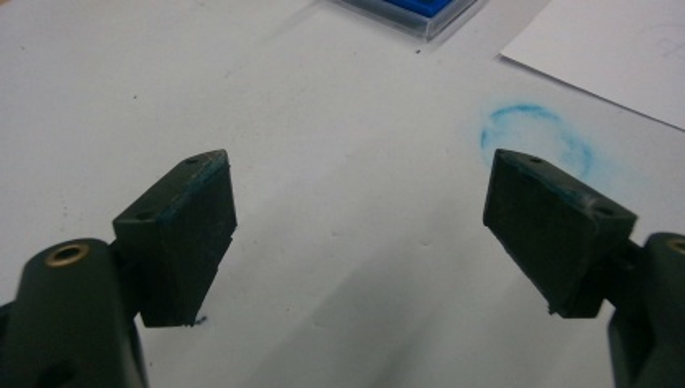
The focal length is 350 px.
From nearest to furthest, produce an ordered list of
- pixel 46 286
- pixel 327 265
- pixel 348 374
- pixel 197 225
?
pixel 46 286 < pixel 197 225 < pixel 348 374 < pixel 327 265

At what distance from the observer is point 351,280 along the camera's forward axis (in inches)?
5.28

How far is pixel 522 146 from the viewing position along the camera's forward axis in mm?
157

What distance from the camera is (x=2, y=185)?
18.1cm

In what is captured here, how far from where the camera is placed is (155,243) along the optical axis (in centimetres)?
7.1

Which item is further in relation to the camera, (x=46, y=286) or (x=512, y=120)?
(x=512, y=120)

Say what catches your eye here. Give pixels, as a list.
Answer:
- blue ink ring (537,141)

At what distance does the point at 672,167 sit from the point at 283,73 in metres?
0.189

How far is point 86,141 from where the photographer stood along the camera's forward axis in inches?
7.52

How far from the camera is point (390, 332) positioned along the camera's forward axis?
0.123 m

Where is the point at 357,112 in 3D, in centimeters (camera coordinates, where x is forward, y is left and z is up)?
(17.9, -0.8, 4.2)

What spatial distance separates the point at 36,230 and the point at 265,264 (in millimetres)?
115

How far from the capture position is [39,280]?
6.3 cm

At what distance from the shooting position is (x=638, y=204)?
136 mm

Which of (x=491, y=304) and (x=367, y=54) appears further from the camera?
(x=367, y=54)

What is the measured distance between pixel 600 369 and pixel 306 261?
10.5cm

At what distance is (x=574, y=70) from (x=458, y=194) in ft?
0.320

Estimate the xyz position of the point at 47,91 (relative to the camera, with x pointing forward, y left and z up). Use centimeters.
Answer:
(21.9, 18.6, 6.5)
